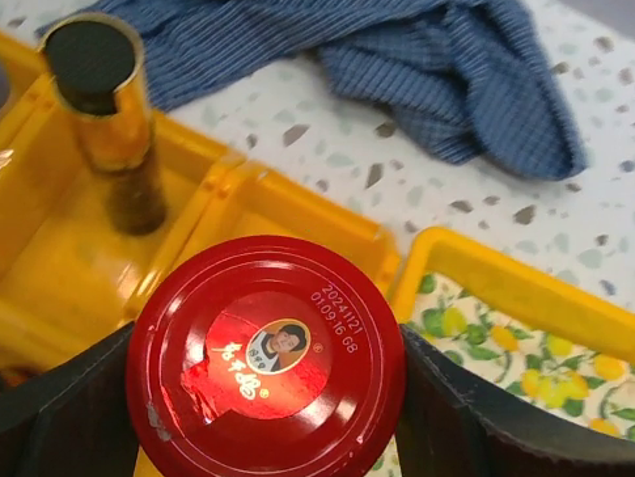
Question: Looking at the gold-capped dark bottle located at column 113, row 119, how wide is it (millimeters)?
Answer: About 41 mm

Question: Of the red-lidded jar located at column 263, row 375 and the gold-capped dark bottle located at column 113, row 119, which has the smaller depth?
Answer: The red-lidded jar

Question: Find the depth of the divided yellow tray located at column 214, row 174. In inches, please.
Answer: About 12.4 in

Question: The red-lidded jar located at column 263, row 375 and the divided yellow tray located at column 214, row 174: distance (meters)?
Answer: About 0.219 m

